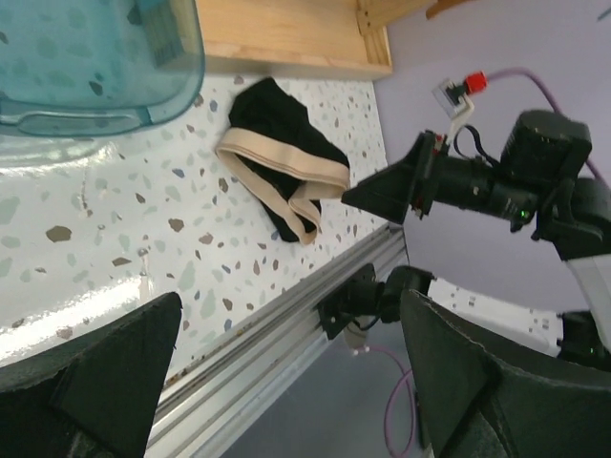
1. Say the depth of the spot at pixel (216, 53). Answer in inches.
15.9in
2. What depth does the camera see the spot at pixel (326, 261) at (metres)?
0.645m
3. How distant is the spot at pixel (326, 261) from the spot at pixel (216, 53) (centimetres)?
36.8cm
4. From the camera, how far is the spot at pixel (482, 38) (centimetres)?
71.7cm
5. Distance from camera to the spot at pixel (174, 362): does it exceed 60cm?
No
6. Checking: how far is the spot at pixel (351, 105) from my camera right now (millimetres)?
759mm
